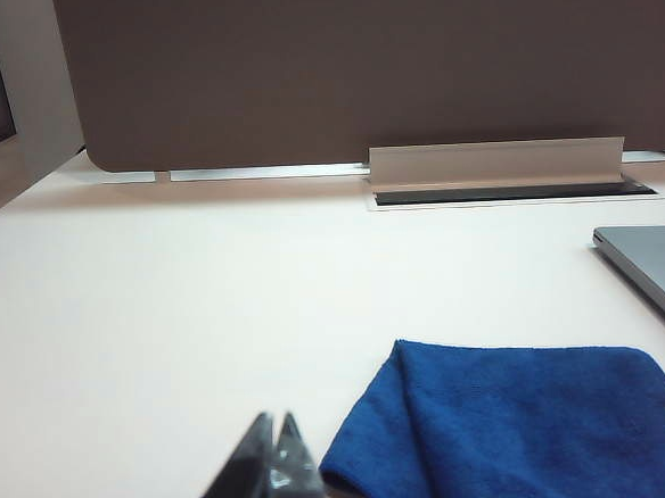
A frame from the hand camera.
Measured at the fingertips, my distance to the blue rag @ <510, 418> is 265 mm.
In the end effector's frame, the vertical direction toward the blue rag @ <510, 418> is down.
